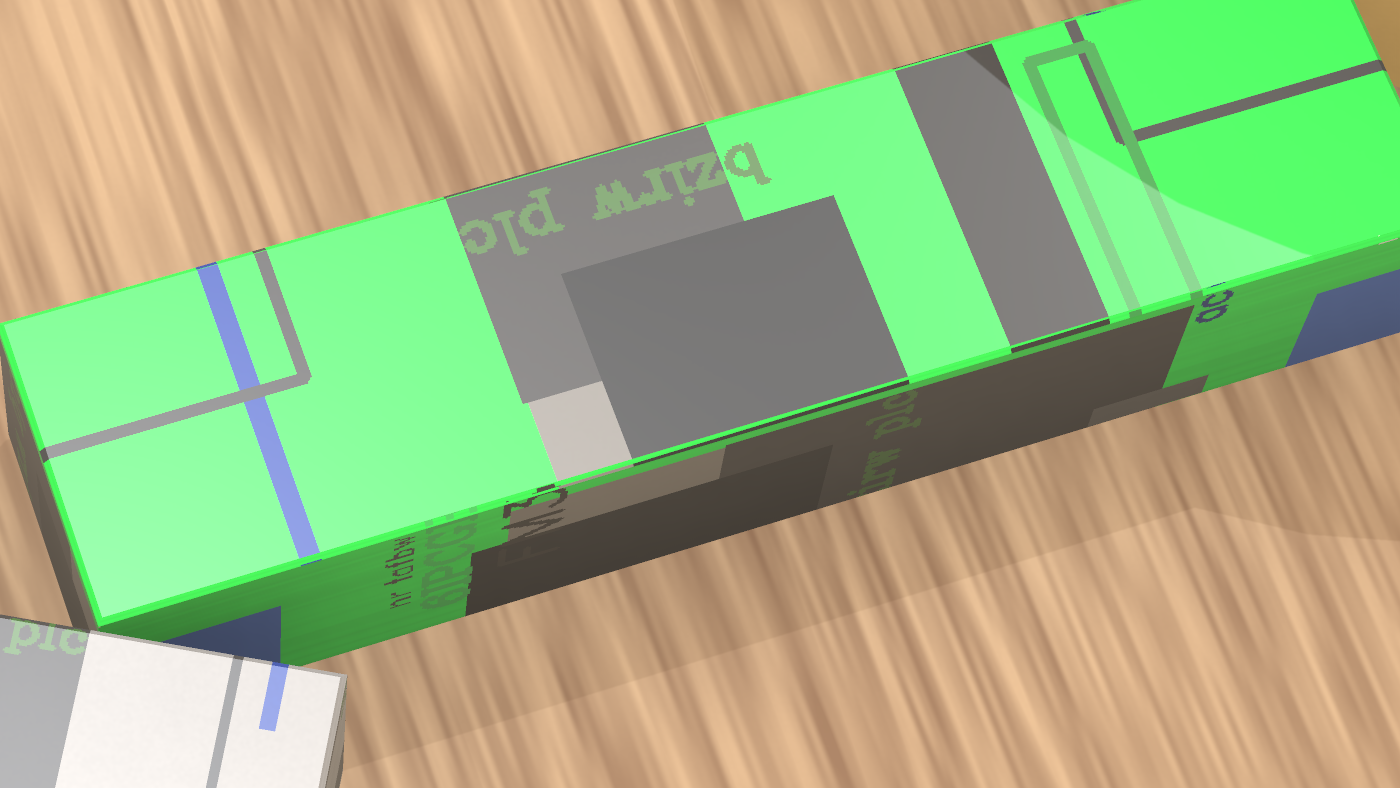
Operator: Estimate depth: the spot at (645, 410). No need to be exact. Tell me briefly.
Robot: Approximately 68 centimeters.
Operator: From the camera, how far is the spot at (1212, 479)? No need to be exact. Tell me briefly.
Robot: The camera is 73 centimeters from the spot at (1212, 479).
Operator: What depth does the camera see the spot at (65, 481) at? No need to be exact. Tell me briefly.
Robot: The spot at (65, 481) sits about 67 centimeters away.
Operator: Can you estimate how far the spot at (177, 508) is from the spot at (714, 169)? No need to be exact. Tell me briefly.
Robot: Best guess: 9 centimeters.
